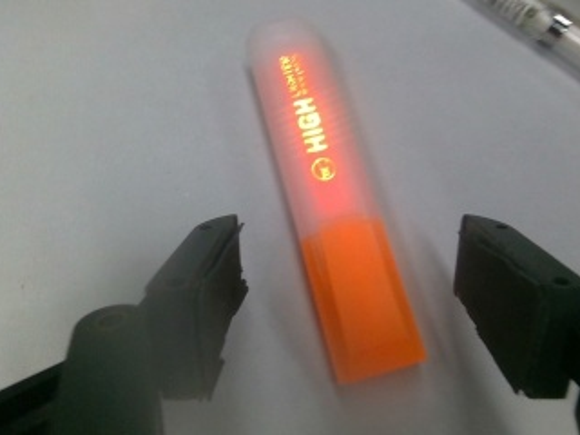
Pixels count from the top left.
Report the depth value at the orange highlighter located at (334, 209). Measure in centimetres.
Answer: ~11.0 cm
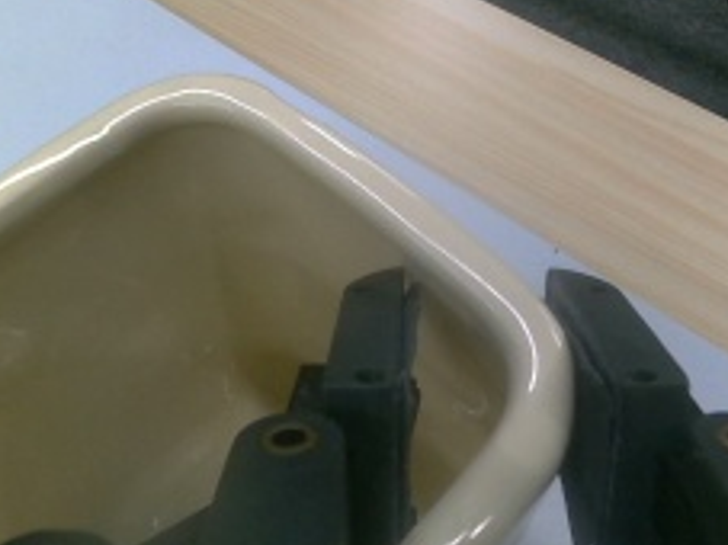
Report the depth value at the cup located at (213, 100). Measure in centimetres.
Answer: ~8.9 cm
